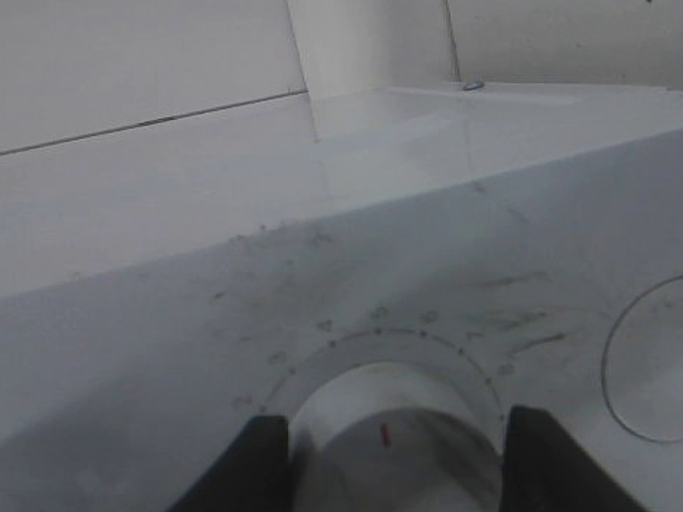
[request] What left-right shift would put the TCP in line with the round button at (682, 350) in cm? Tell me briefly.
[reply] About 5.8 centimetres right, I think.
[request] 5 centimetres forward along the gripper axis — would that still leave it short of the round button at (682, 350)?
[reply] no
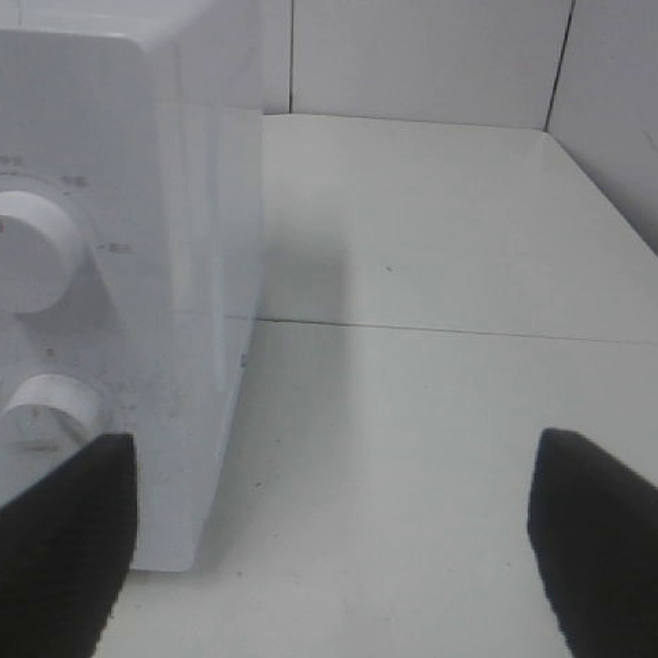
[request] What left-right shift would put the TCP in line with the round button at (19, 246) in cm? Tell me briefly.
[reply] About 9.6 centimetres left, I think.
[request] 5 centimetres forward along the gripper axis — would that still leave it short of the round button at (19, 246)?
[reply] yes
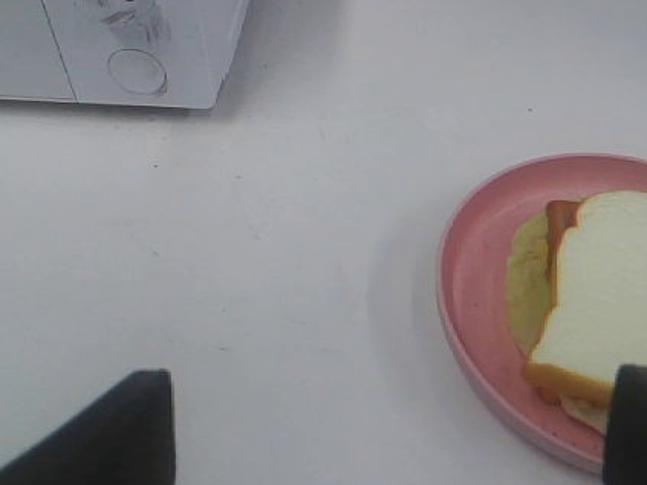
[request] What left-right shift would put the TCP in line with the pink plate at (474, 250) in cm? Tell me briefly.
[reply] About 5.6 centimetres right, I think.
[request] 22 centimetres forward along the gripper axis — would that still leave it short of the pink plate at (474, 250)?
[reply] yes
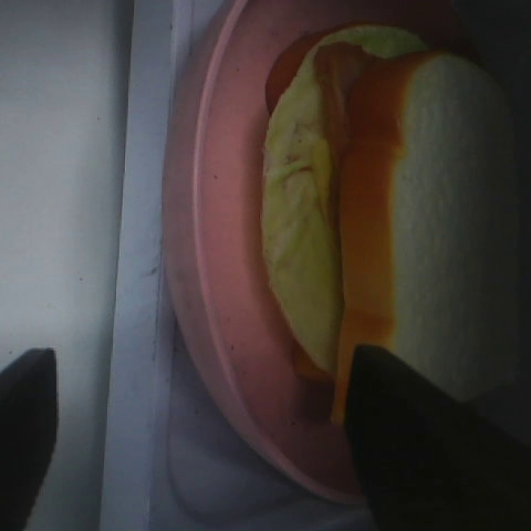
[request] What left-right shift would put the TCP in line with the pink plate at (237, 334) in cm? Tell me briefly.
[reply] About 1.3 centimetres right, I think.
[request] 10 centimetres forward along the gripper axis — would that still leave it short of the pink plate at (237, 334)?
[reply] no
